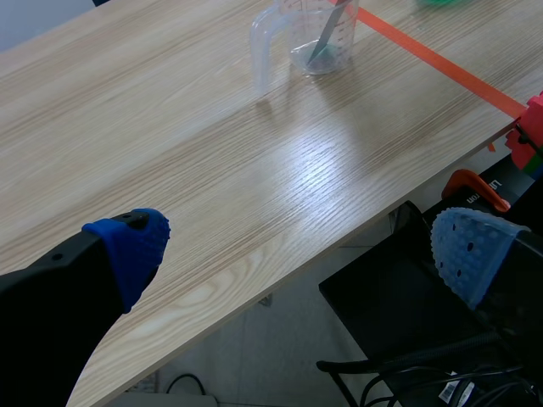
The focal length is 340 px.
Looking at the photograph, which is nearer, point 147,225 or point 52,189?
point 147,225

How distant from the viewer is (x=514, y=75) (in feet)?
1.143

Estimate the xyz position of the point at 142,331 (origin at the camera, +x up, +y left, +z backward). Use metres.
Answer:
(-0.103, 0.112, -0.281)

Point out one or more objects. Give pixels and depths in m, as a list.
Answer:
- cup [310, 38]: 0.348 m
- orange clamp [475, 181]: 0.507 m

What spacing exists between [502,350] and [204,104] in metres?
0.471

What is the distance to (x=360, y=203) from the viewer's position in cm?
30.7

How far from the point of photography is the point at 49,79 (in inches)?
19.15

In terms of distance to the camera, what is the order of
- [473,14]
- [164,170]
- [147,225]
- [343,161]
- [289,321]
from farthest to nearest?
[289,321], [473,14], [164,170], [343,161], [147,225]

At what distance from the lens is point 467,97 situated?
344 millimetres

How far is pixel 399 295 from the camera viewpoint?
0.485m

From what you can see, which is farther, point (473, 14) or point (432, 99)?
point (473, 14)

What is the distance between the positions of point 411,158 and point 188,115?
255 millimetres

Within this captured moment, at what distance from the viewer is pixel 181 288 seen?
29.5cm

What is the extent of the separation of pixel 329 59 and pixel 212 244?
24.6 cm

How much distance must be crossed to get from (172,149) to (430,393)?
432 millimetres

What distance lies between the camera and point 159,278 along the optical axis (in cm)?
30.2

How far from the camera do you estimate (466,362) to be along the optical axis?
40.4 centimetres

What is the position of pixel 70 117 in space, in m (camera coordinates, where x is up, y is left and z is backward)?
(0.123, 0.268, -0.436)
